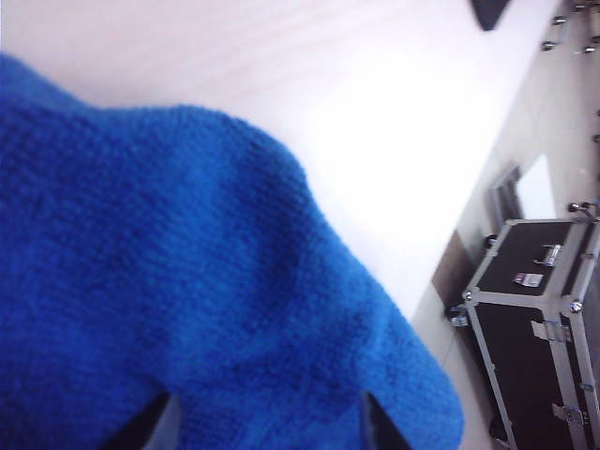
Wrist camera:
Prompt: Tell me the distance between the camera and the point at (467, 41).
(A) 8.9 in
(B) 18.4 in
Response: (A) 8.9 in

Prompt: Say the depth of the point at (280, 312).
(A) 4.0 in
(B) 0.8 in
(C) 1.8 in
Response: (A) 4.0 in

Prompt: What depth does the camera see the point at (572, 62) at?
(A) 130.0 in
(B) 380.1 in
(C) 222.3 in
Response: (A) 130.0 in

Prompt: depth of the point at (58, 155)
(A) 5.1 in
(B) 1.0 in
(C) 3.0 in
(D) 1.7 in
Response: (C) 3.0 in

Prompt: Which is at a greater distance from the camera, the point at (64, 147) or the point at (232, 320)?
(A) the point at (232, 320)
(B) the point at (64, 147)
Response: (A) the point at (232, 320)

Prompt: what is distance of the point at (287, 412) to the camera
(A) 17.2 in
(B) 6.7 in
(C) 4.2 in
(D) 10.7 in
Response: (C) 4.2 in

